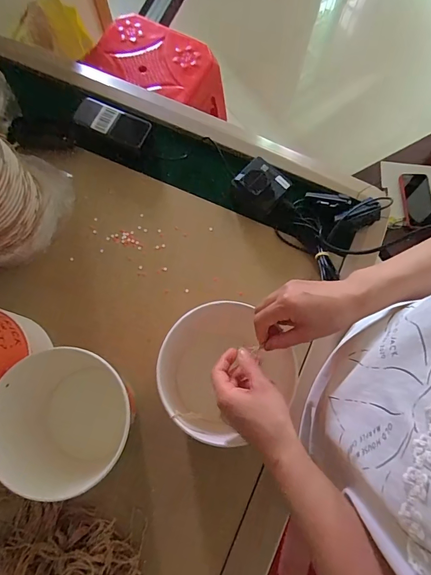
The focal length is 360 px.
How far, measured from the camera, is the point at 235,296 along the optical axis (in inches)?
23.12

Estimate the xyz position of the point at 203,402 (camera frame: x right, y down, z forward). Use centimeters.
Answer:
(-1.6, 16.3, 51.4)

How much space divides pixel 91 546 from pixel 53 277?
379mm

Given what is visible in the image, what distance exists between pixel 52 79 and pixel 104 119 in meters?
0.17

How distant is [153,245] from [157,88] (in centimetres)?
49.5

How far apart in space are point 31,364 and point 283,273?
1.277 feet

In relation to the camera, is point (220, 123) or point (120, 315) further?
point (220, 123)

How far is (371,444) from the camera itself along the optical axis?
0.29 metres

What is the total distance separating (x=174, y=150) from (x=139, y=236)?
0.16 metres

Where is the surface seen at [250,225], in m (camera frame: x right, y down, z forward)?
(0.059, -0.105, 0.617)

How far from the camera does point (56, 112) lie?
67.5cm

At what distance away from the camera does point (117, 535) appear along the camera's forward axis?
476 mm

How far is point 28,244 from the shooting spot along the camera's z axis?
0.58 metres

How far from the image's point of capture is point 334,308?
379mm

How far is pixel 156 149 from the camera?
63.3cm

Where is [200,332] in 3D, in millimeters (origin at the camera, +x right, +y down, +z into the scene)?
(-23, 66, 533)

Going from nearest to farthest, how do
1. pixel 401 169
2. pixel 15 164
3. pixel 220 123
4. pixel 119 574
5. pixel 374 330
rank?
1. pixel 374 330
2. pixel 119 574
3. pixel 15 164
4. pixel 220 123
5. pixel 401 169

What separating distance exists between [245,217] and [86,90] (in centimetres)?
38.5

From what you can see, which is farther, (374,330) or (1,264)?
(1,264)

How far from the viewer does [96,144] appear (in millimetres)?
644

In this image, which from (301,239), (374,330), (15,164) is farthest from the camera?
(301,239)

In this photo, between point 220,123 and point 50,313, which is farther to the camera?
point 220,123

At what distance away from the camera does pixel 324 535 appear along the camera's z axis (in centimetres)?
30.1
